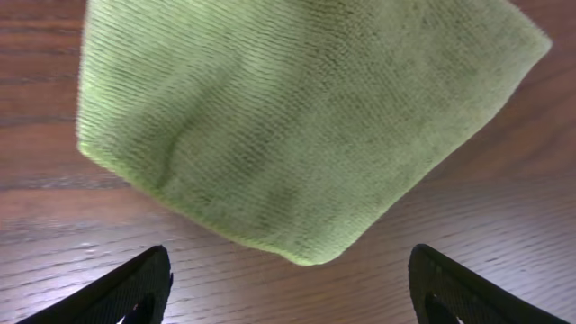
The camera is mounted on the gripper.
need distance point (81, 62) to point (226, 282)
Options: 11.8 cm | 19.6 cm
11.8 cm
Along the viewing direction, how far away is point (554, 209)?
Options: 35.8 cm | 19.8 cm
19.8 cm
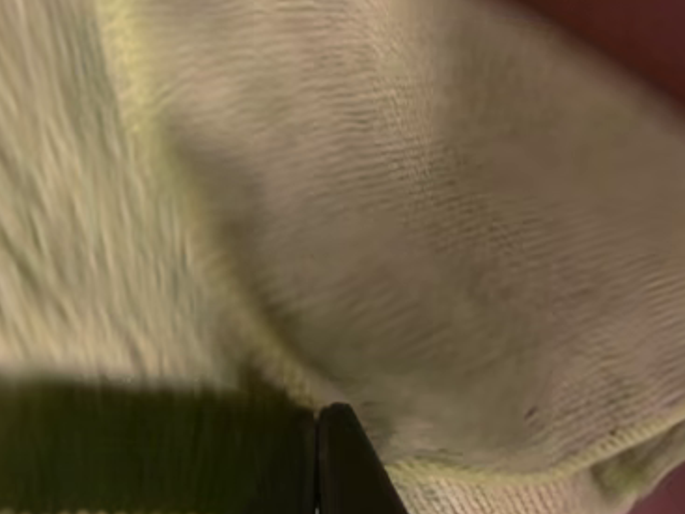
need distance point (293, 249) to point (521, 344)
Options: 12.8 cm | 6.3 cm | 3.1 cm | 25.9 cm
6.3 cm
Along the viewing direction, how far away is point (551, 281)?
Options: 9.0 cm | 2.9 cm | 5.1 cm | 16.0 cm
16.0 cm
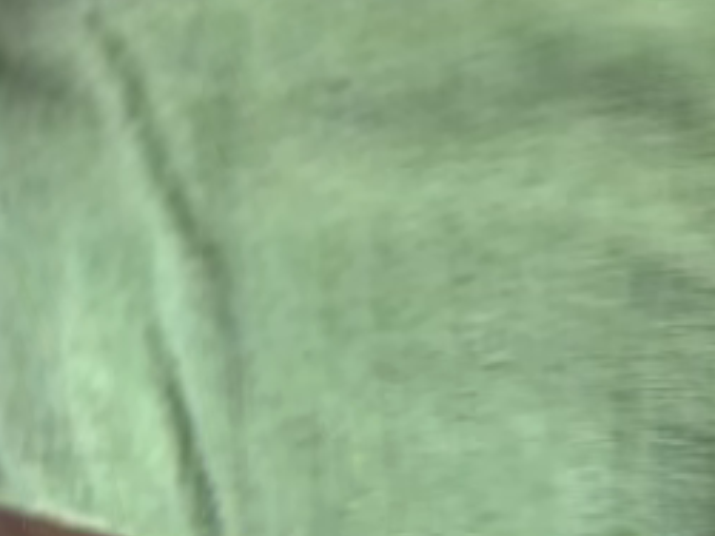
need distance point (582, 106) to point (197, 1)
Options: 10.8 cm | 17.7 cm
10.8 cm
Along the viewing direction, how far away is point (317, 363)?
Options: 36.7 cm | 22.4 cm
22.4 cm
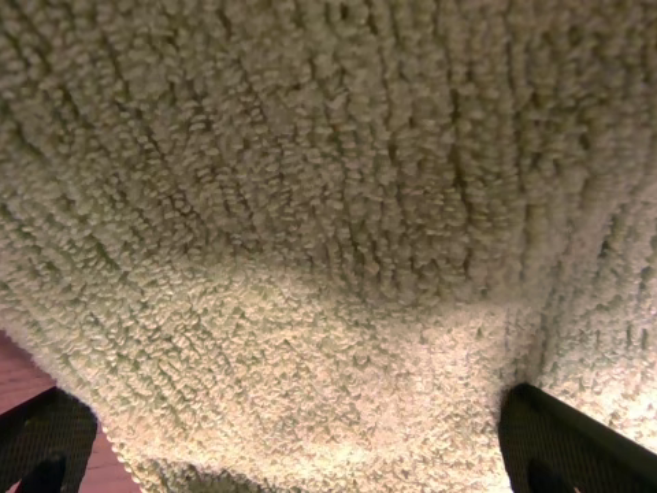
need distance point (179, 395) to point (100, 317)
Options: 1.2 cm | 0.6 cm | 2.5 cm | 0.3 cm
2.5 cm
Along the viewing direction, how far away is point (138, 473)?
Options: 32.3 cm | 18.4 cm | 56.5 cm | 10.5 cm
10.5 cm
